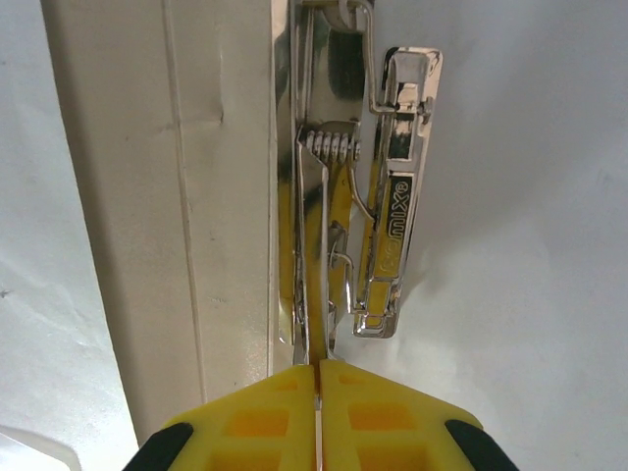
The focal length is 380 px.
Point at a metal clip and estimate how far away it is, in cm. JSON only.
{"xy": [324, 43], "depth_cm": 6.9}
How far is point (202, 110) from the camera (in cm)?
7.6
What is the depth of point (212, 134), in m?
0.078
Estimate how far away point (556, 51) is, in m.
0.071
